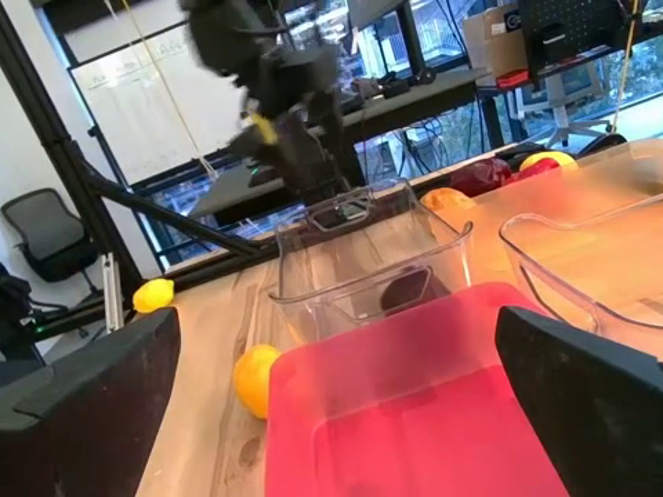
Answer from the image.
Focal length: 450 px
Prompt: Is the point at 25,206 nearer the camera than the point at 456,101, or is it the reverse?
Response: point at 456,101

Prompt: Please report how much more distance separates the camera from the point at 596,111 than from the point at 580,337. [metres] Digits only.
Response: 3.16

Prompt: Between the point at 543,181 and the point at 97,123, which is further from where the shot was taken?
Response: point at 97,123

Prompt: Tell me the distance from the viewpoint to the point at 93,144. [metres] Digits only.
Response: 3.13

